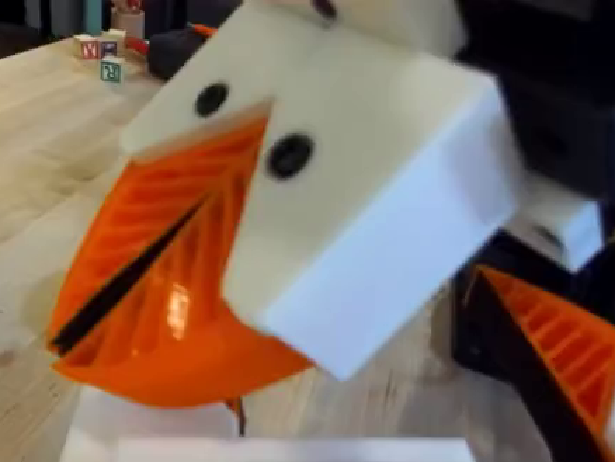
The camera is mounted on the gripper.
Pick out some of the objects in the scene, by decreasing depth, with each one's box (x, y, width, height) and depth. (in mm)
1. wooden letter block: [76, 35, 26, 25]; 854 mm
2. wooden letter block: [101, 56, 23, 27]; 782 mm

